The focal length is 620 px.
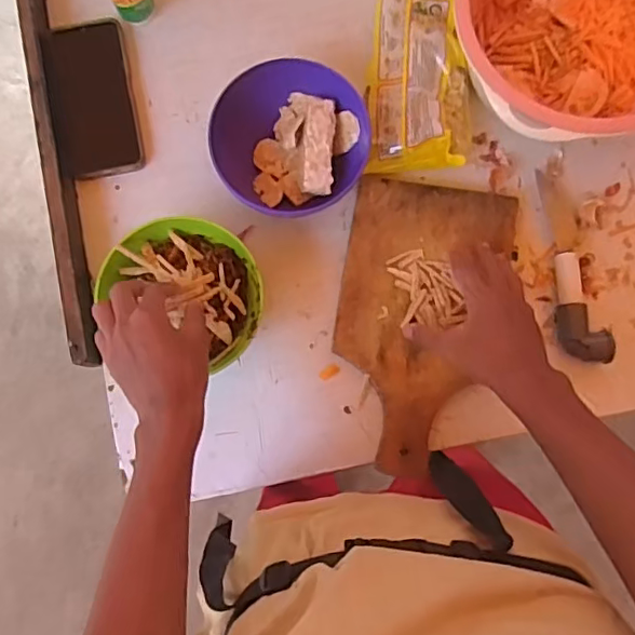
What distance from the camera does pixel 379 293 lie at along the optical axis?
0.639m

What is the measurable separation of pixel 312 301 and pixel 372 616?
0.370 m

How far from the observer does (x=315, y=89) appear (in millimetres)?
620

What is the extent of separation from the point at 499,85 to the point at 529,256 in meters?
0.175

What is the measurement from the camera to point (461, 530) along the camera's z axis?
1.450 ft

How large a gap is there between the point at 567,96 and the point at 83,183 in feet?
1.649

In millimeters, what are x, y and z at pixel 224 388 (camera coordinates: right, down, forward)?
(-95, 72, 621)

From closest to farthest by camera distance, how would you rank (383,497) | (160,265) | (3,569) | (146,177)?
(383,497)
(160,265)
(146,177)
(3,569)

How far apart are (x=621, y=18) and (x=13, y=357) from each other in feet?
4.239

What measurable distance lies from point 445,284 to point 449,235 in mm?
51

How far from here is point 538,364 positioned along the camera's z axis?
0.514 m

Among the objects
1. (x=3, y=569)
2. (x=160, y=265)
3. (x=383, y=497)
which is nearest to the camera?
(x=383, y=497)

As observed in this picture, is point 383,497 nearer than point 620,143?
Yes

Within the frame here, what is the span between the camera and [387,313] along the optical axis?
635 millimetres

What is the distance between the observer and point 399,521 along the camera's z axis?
0.454 metres

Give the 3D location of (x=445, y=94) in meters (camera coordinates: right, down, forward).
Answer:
(0.130, -0.228, 0.653)

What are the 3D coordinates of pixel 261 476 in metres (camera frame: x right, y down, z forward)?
(-0.057, 0.162, 0.621)

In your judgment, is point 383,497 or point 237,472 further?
point 237,472

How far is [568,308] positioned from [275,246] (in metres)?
0.303

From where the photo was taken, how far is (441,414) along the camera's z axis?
2.108 feet

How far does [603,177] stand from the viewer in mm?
682

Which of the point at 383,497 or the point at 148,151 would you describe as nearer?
the point at 383,497

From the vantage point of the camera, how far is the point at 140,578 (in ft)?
1.219
